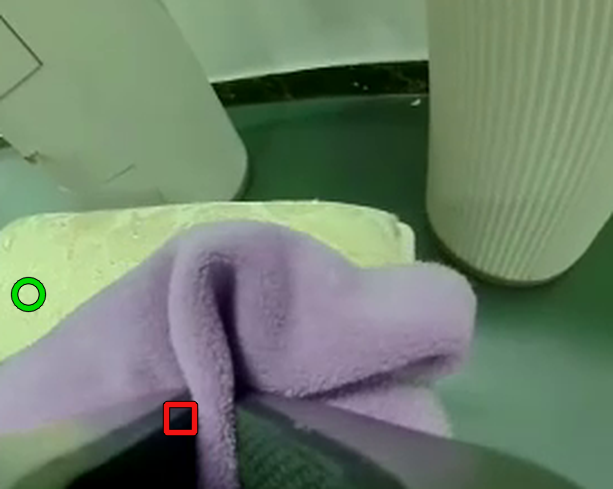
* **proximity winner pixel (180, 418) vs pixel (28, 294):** Pixel (180, 418)
